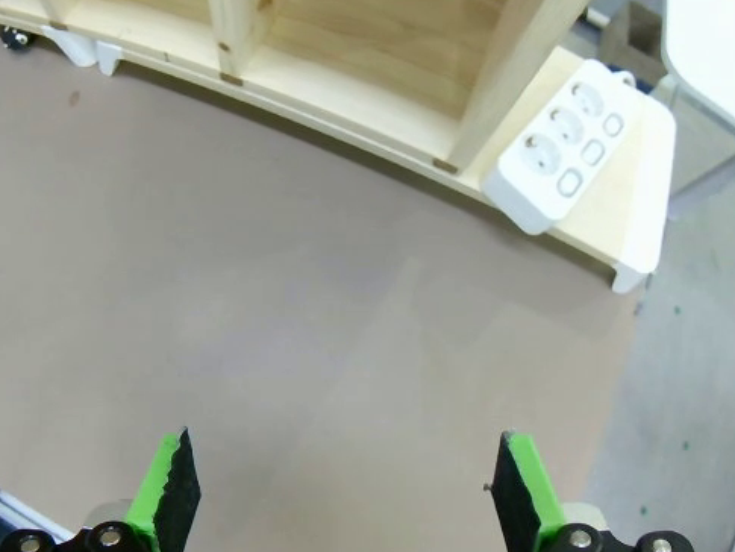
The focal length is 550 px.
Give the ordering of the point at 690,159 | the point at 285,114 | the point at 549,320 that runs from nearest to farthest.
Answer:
the point at 285,114, the point at 549,320, the point at 690,159

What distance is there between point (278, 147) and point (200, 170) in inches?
2.88

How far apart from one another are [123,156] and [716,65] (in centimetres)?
75.8

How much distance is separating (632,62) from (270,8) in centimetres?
156.4

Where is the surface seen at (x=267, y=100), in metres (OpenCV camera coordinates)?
(-0.082, -0.147, 0.442)

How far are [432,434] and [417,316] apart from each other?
101mm

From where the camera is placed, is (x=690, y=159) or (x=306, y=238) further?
(x=690, y=159)

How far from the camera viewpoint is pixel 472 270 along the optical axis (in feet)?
1.602

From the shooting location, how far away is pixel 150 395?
1.377ft

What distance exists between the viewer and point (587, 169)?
42.4 cm

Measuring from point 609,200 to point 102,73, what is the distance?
0.502 m

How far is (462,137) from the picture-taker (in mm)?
405

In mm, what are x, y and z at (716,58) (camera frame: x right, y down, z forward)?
(501, -309, 633)

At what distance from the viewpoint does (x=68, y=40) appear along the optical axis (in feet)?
1.469

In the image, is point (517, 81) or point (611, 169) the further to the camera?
point (611, 169)

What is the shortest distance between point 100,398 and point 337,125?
30.1 cm

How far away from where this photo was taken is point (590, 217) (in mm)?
457

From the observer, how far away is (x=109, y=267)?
0.440 meters

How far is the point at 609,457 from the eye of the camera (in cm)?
137.3

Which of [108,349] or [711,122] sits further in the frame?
[711,122]

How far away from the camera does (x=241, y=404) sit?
430 millimetres

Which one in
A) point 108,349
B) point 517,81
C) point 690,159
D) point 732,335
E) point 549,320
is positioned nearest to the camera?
point 517,81

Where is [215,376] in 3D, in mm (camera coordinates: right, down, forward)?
(-123, 82, 432)
